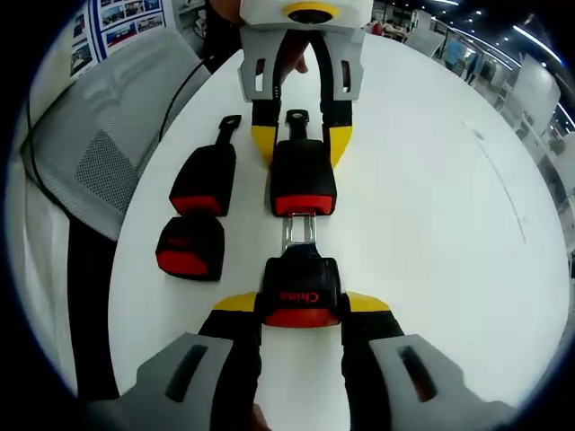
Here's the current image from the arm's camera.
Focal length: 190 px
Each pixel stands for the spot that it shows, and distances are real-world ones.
Straight-line distance, the point at <160, 134> to the point at <437, 315>: 41.8 cm.
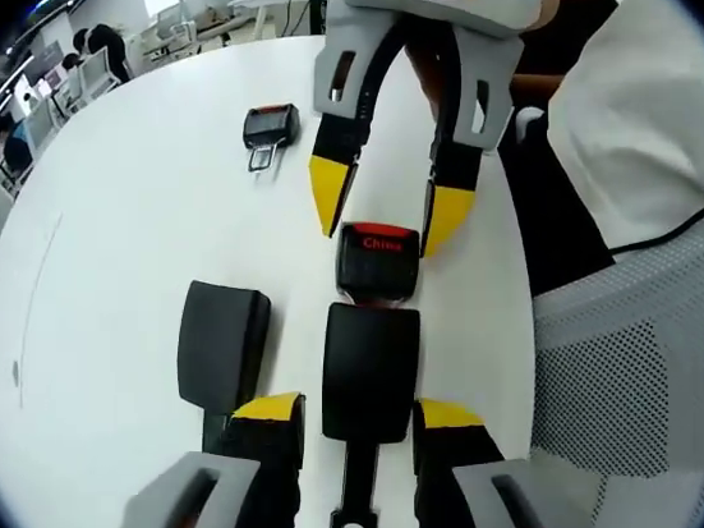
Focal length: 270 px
Straight-line distance, the point at <133, 284> to the point at <427, 417>: 22.5 cm.
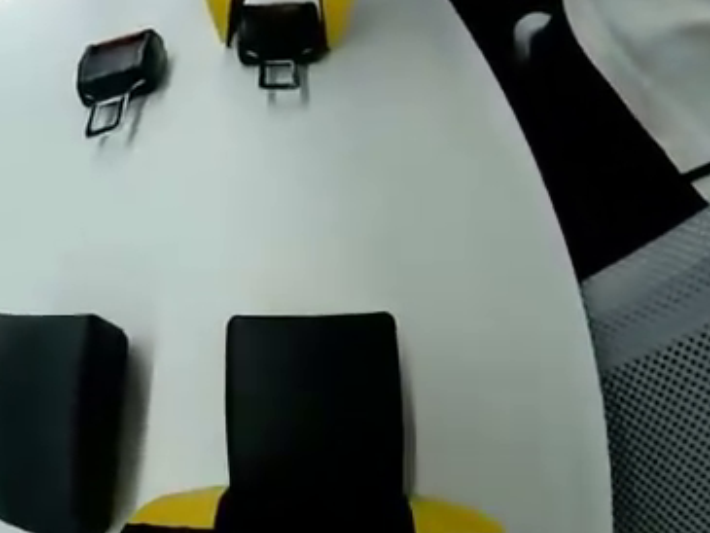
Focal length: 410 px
Straight-line distance, the point at <623, 343> to the point at <419, 133>: 13.6 cm.
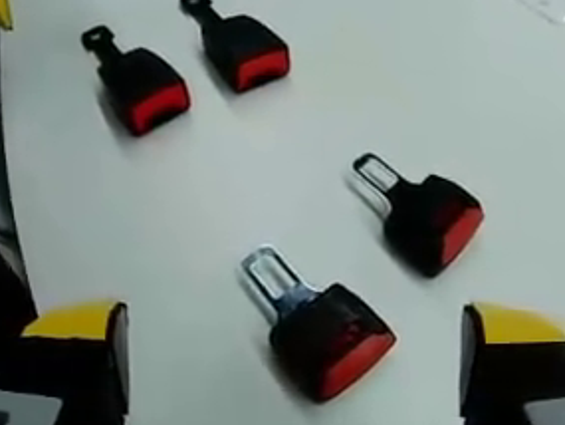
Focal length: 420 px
Straight-line distance, the point at <514, 14> to the point at <492, 12>: 3.9 cm.
